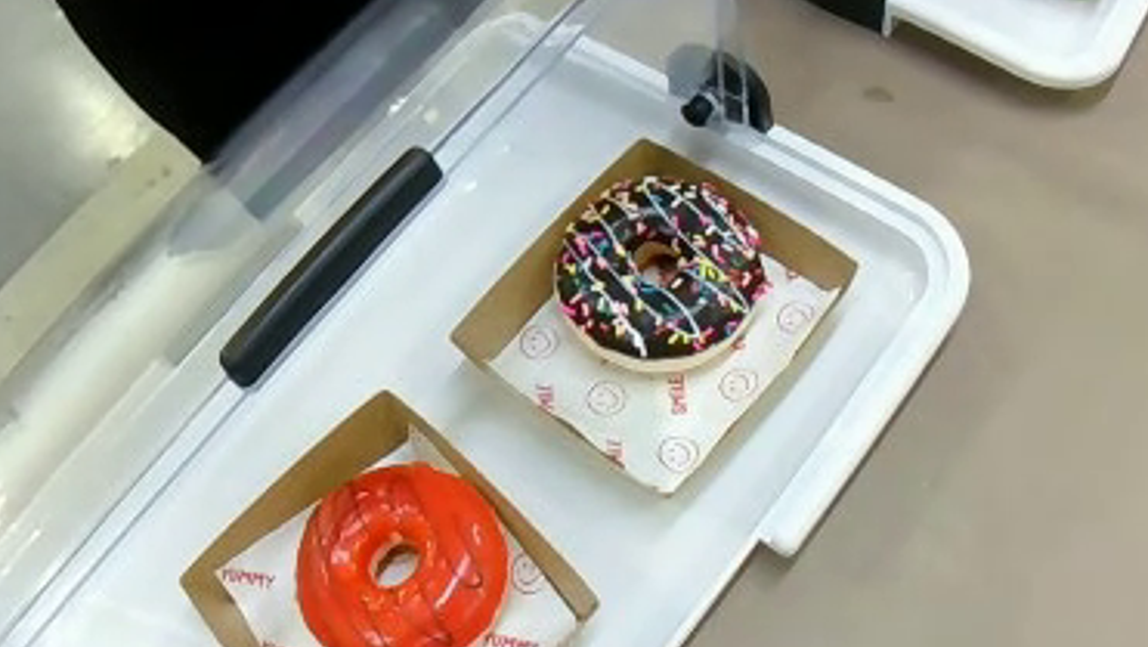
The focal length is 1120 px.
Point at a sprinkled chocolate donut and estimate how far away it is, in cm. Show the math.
Pixel: (660, 273)
Endpoints: (591, 339), (729, 201)
Apparent span = √((729 − 591)² + (339 − 201)²) = 195 px
Physical span ≈ 9.0 cm
Distance from the camera = focal length × physical span / apparent span = 1120 × 9.0 / 195 = 51.7 cm
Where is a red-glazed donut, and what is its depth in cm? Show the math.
Pixel: (406, 623)
Endpoints: (298, 569), (505, 569)
Apparent span = 505 − 298 = 207 px
Physical span ≈ 8.9 cm
Distance from the camera = focal length × physical span / apparent span = 1120 × 8.9 / 207 = 48.2 cm
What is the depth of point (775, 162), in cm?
52.7
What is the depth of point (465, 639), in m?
0.45
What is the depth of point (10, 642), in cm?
33.3
